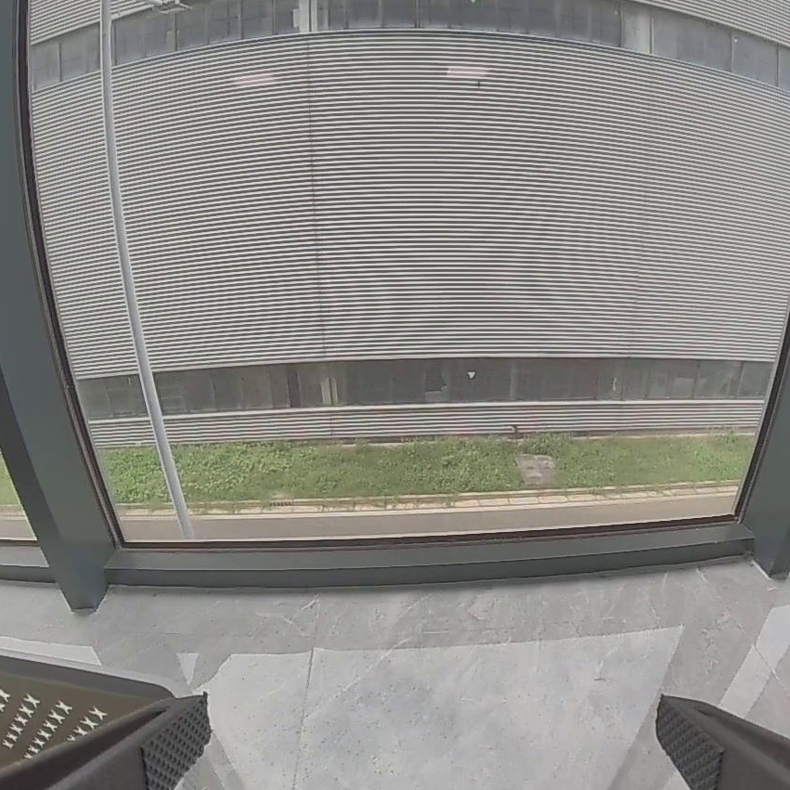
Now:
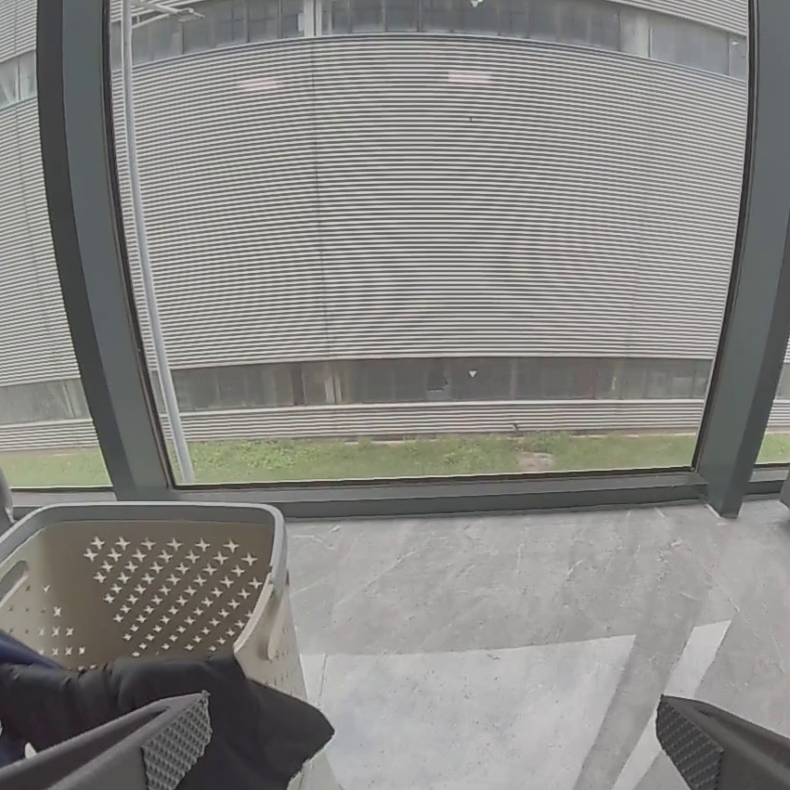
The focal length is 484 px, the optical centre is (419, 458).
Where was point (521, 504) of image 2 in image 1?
[538, 569]
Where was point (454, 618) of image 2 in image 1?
[457, 740]
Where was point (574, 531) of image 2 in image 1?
[602, 605]
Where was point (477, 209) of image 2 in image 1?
[489, 202]
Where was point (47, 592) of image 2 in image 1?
out of view
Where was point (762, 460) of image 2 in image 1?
out of view
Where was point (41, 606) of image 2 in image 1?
out of view
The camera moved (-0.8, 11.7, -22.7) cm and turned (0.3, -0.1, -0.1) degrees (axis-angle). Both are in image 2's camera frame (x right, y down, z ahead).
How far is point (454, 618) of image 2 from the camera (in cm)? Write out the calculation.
In image 1: (457, 740)
Lens distortion: too large to triangulate
Depth by eye ≈ 86.4 cm
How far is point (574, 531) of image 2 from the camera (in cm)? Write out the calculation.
In image 1: (602, 605)
Lens distortion: too large to triangulate
Depth by eye ≈ 110.4 cm
